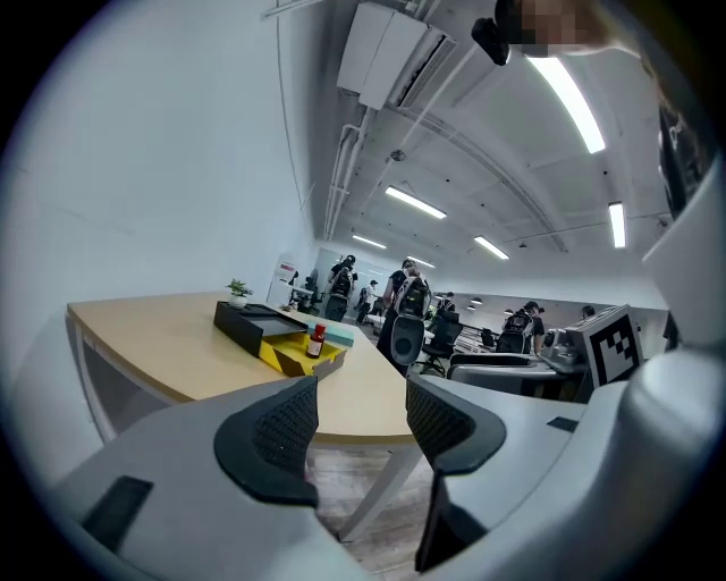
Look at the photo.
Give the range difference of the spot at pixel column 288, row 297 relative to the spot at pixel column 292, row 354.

2.10 meters

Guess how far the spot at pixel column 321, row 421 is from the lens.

0.25 meters

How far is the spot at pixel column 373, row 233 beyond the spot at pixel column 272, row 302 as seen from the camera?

3.46 meters

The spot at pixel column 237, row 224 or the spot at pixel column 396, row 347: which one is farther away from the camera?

The spot at pixel column 396, row 347

